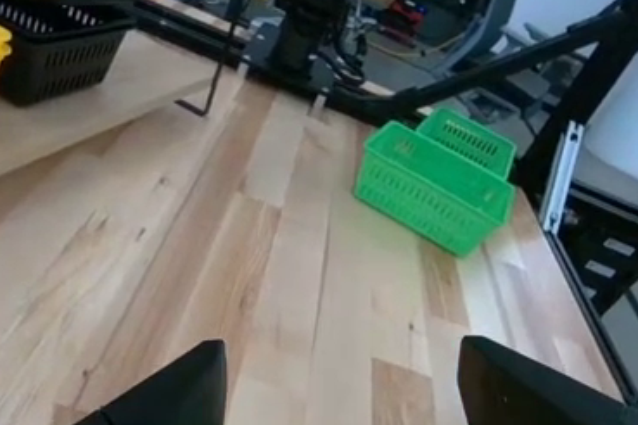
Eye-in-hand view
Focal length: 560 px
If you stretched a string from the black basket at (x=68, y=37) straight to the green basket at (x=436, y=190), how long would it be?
0.338 metres

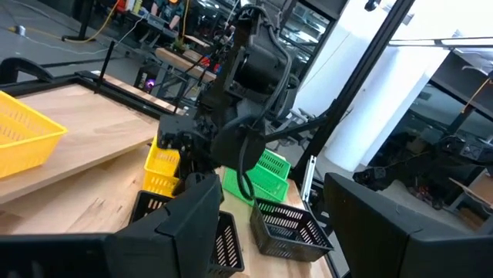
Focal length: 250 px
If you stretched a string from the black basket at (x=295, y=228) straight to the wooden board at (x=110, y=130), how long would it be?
0.444 metres

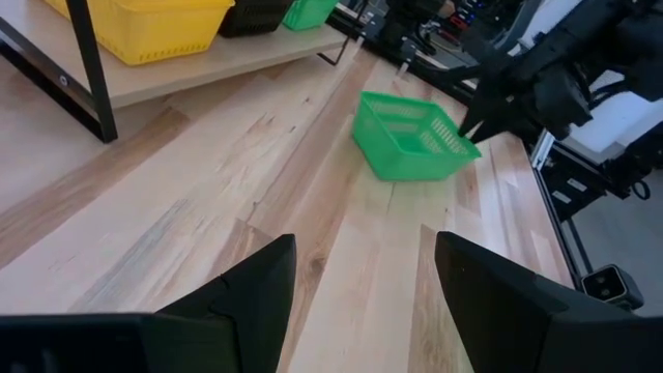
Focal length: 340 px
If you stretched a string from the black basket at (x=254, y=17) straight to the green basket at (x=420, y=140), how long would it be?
0.285 metres

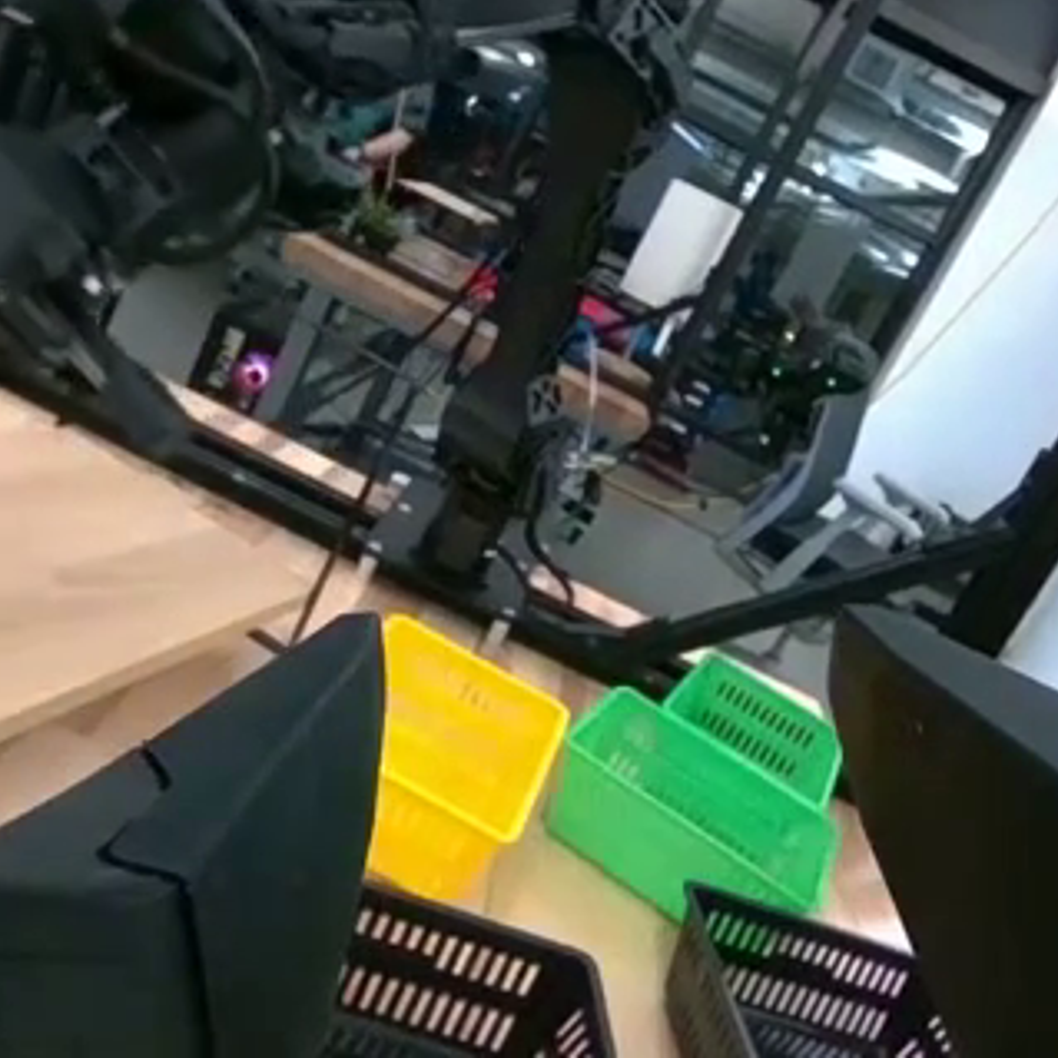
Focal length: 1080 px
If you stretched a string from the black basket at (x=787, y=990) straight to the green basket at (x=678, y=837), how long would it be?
0.087 metres

